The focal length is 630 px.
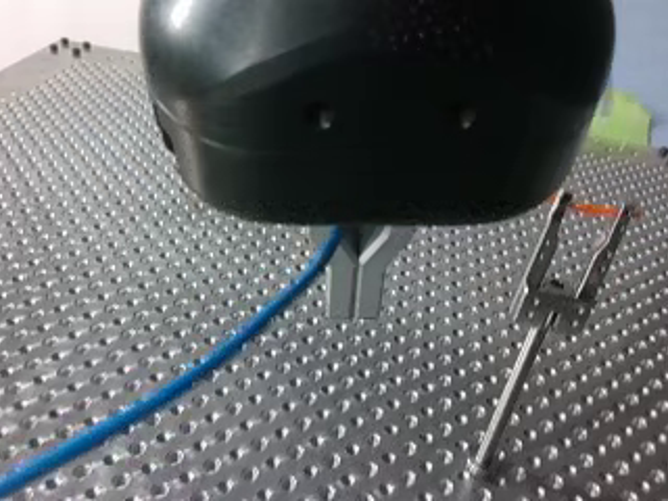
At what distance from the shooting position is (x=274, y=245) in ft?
1.647

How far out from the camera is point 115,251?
18.28 inches

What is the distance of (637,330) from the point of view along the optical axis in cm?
47.7

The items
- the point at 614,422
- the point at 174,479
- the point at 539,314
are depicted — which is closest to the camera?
the point at 539,314

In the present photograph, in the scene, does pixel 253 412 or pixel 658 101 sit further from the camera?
pixel 658 101

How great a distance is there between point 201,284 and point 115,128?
0.276 meters

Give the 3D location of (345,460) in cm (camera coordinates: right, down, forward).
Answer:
(0.6, 11.2, 33.7)

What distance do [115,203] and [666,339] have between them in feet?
1.436

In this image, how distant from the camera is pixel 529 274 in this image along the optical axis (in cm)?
27.8

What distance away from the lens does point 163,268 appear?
45.6 centimetres

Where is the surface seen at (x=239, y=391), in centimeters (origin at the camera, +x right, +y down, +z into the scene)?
(-5.6, 8.2, 36.7)

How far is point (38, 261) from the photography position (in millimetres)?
441

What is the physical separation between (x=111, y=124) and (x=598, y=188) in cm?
50.9

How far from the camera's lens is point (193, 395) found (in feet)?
1.176

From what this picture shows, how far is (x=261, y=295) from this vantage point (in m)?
0.451

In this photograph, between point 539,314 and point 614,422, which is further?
point 614,422

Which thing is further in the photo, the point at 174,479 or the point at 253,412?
the point at 253,412

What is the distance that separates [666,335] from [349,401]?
25.8 centimetres

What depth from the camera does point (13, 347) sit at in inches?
14.50

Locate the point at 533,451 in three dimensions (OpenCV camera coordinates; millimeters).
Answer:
(113, 114, 362)

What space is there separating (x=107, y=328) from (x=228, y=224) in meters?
0.153

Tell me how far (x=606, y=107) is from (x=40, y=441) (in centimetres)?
78.1

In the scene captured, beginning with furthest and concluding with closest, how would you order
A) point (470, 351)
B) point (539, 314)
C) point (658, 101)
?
point (658, 101), point (470, 351), point (539, 314)
